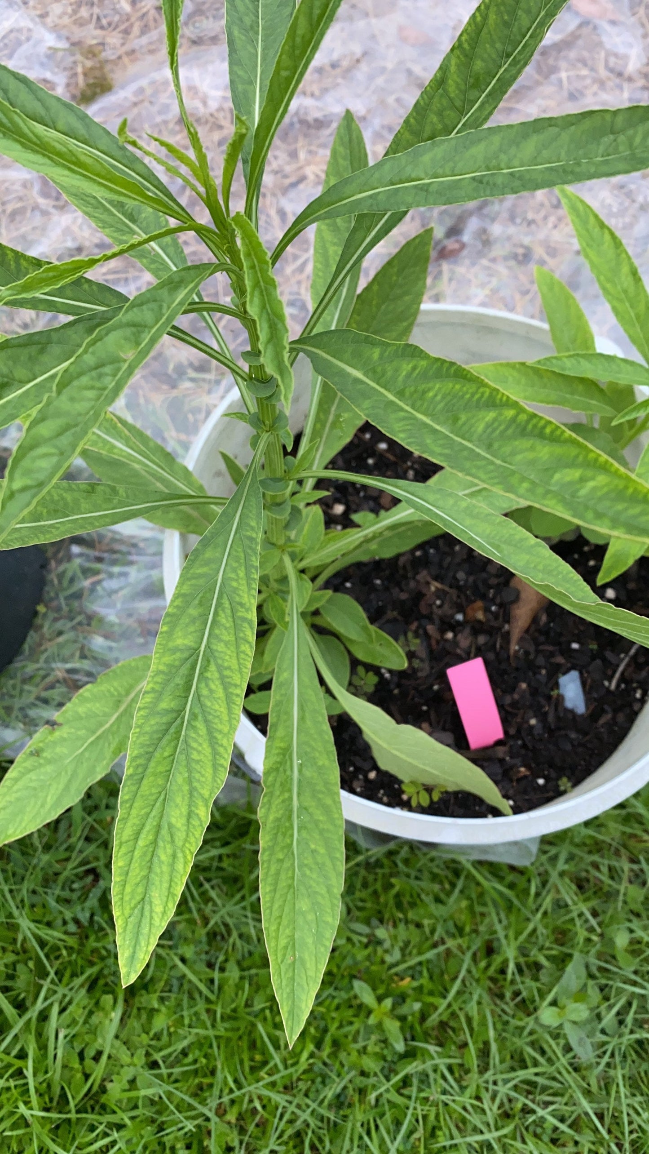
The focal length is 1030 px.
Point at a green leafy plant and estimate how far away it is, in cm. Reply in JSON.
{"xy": [576, 1009], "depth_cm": 62.7}
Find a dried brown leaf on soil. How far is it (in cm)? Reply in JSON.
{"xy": [523, 610], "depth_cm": 62.0}
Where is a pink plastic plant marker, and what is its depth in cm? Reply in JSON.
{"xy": [476, 703], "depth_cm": 57.9}
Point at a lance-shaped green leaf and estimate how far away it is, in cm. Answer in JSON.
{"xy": [187, 724], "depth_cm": 37.1}
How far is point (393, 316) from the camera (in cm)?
50.6
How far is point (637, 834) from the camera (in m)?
0.666
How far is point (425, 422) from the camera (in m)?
0.334
